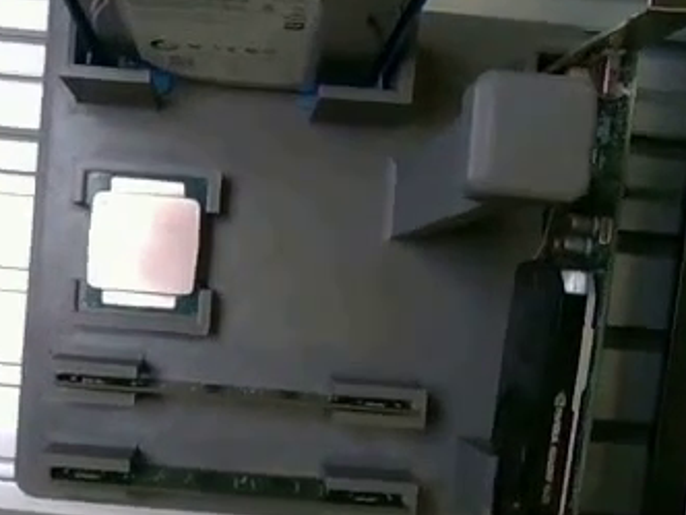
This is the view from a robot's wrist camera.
Looking at this photo, what's the depth of the grey holder tray seen at column 282, row 269 (mm)?
Roughly 327 mm.

Looking at this photo, what's the depth of pixel column 511, row 414 (mm)?
Roughly 293 mm.

Looking at this photo, what's the depth of the CPU seen at column 143, row 243 (mm)?
Roughly 307 mm.

